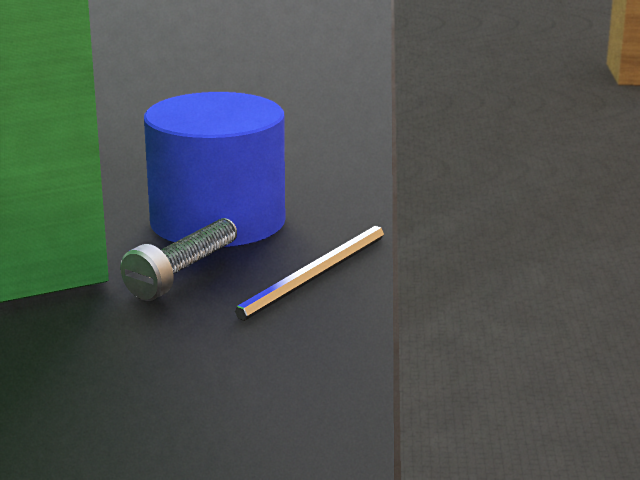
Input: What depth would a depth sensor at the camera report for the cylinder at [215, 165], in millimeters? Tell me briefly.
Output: The range from the camera to the cylinder at [215, 165] is 471 mm.
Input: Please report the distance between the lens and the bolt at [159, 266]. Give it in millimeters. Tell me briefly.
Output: The camera sees the bolt at [159, 266] at a depth of 436 mm.
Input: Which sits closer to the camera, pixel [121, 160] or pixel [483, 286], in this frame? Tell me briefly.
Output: Looking at pixel [121, 160] and pixel [483, 286], what sits nearer the lens is pixel [121, 160].
